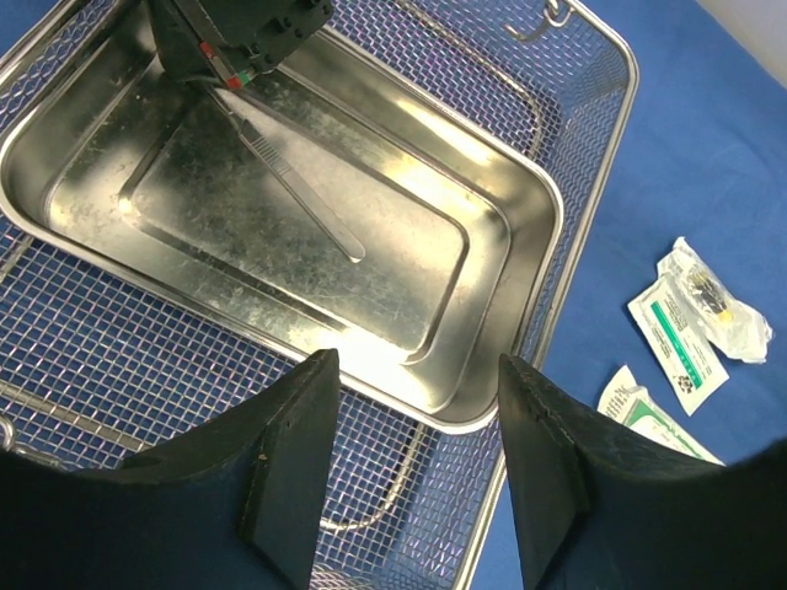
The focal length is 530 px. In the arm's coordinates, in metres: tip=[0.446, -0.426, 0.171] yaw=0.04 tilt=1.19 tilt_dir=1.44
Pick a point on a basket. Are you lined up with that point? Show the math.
Basket: at (47, 347)
Going straight down, the gripper lands at: (317, 402)
Gap right in the image ≈ -0.120 m
Gap up in the image ≈ 0.020 m
Image right, in the arm's axes = (cos(yaw), sin(yaw)) = (cos(0.04), sin(0.04)) = (0.999, 0.040)
Image up, in the arm's axes = (-sin(yaw), cos(yaw)) = (-0.040, 0.999)
Move = gap right × image right + gap up × image up = -0.120 × (0.999, 0.040) + 0.020 × (-0.040, 0.999) = (-0.121, 0.015) m
New position = tip + move = (0.446, -0.426) + (-0.121, 0.015) = (0.325, -0.411) m
Length of the move = √((-0.121)² + 0.015²) = 0.122 m
Lined up (within 0.02 m)? 0.122 ≥ 0.02, so no
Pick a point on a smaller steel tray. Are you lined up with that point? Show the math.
Smaller steel tray: at (130, 178)
Going straight down, the gripper lands at: (317, 402)
Gap right in the image ≈ -0.098 m
Gap up in the image ≈ 0.103 m
Image right, in the arm's axes = (cos(yaw), sin(yaw)) = (cos(0.04), sin(0.04)) = (0.999, 0.040)
Image up, in the arm's axes = (-sin(yaw), cos(yaw)) = (-0.040, 0.999)
Move = gap right × image right + gap up × image up = -0.098 × (0.999, 0.040) + 0.103 × (-0.040, 0.999) = (-0.102, 0.099) m
New position = tip + move = (0.446, -0.426) + (-0.102, 0.099) = (0.344, -0.327) m
Length of the move = √((-0.102)² + 0.099²) = 0.142 m
Lined up (within 0.02 m)? 0.142 ≥ 0.02, so no
